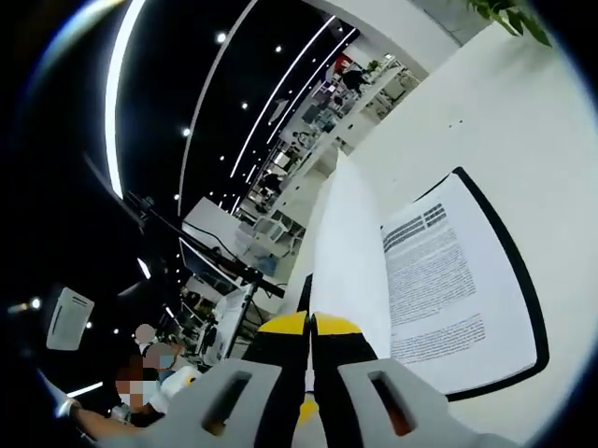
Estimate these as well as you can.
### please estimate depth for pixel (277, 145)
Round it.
19 ft

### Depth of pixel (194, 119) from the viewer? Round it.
8 ft

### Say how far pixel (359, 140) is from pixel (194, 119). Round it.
8 ft

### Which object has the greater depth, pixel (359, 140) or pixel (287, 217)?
pixel (287, 217)

